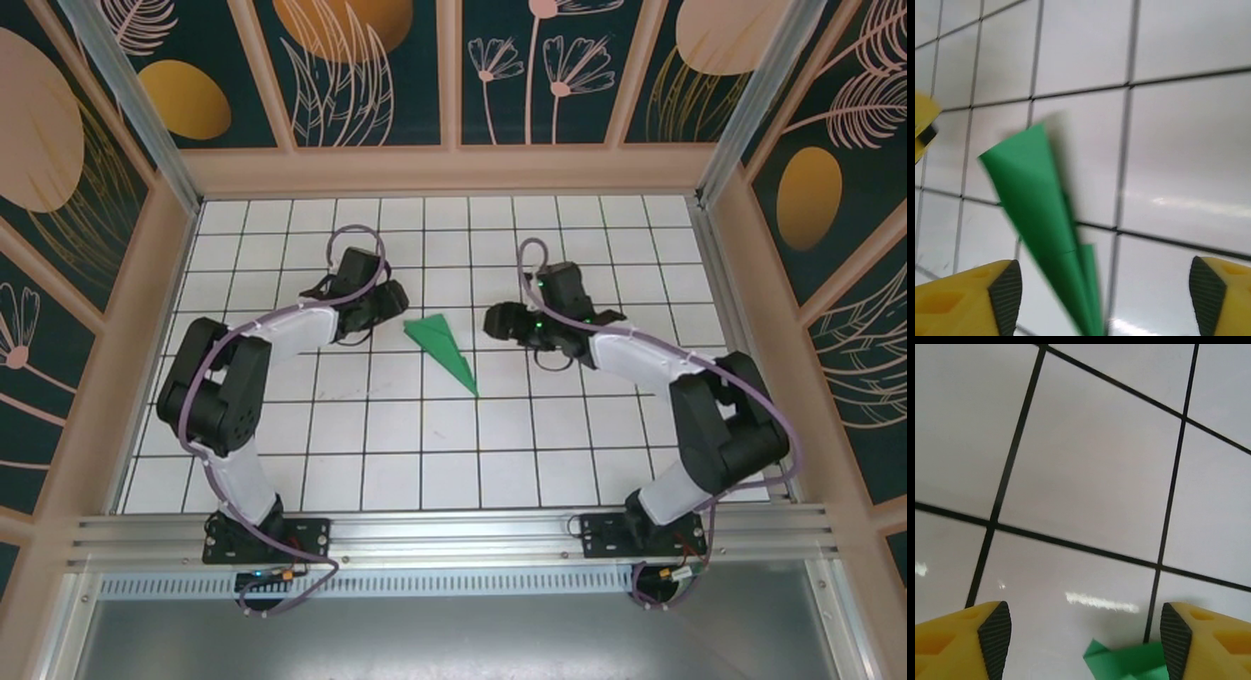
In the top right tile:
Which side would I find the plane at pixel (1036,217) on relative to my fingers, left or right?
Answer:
left
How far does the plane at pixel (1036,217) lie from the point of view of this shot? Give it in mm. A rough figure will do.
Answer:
219
